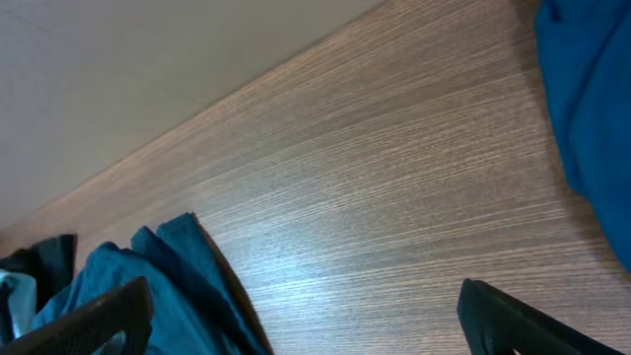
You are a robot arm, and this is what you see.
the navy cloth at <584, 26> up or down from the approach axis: up
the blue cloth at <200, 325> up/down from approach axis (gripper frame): 191 millimeters down
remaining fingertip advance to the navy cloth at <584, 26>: 148 millimeters
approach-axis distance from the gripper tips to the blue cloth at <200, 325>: 150 millimeters
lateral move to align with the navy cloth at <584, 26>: 169 millimeters to the right
